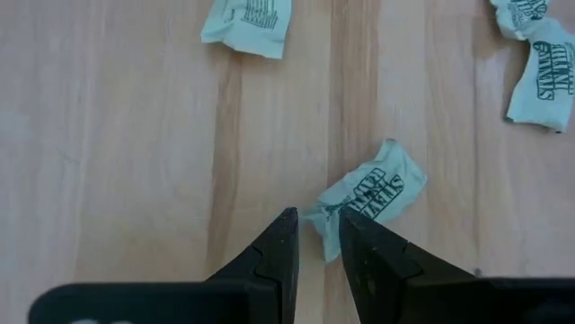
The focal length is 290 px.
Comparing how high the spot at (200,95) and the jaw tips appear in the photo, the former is higher.
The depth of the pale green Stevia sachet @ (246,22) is 5 inches.
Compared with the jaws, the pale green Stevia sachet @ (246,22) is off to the left.
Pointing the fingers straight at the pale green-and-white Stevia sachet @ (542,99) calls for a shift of 4 inches to the right and 1 inch up.
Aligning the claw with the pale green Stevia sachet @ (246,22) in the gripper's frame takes 1 inch to the left and 3 inches up.
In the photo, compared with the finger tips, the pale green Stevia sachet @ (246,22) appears higher.
